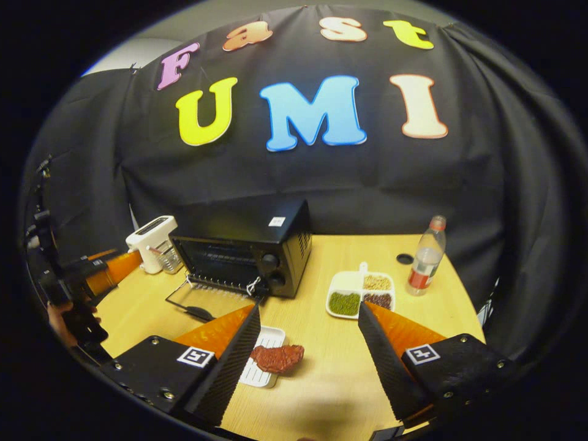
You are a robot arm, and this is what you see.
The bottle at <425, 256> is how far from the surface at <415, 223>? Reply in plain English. The Euclidean distance from the surface at <415, 223> to the bottle at <425, 256> measures 0.323 m.
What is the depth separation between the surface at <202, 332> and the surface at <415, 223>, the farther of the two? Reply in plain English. The range offset of the surface at <415, 223> beyond the surface at <202, 332> is 0.493 m.
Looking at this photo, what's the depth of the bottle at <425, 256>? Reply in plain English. Measured from the camera, the bottle at <425, 256> is 0.312 m away.
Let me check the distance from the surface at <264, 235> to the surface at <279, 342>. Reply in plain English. The surface at <264, 235> and the surface at <279, 342> sit about 0.245 m from each other.
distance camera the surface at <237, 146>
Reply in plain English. The distance between the camera and the surface at <237, 146> comes out to 0.647 m.
